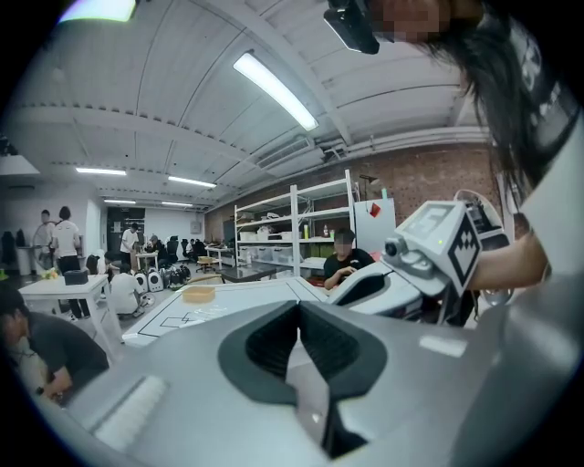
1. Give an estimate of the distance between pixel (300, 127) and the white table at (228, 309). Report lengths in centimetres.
265.9 centimetres
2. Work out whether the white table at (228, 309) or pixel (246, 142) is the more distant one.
pixel (246, 142)
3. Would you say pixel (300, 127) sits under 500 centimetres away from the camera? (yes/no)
yes
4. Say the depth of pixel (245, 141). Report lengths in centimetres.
234.0 centimetres
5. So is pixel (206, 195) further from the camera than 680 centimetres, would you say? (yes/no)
no
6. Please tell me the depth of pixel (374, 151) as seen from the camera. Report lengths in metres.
2.042 metres
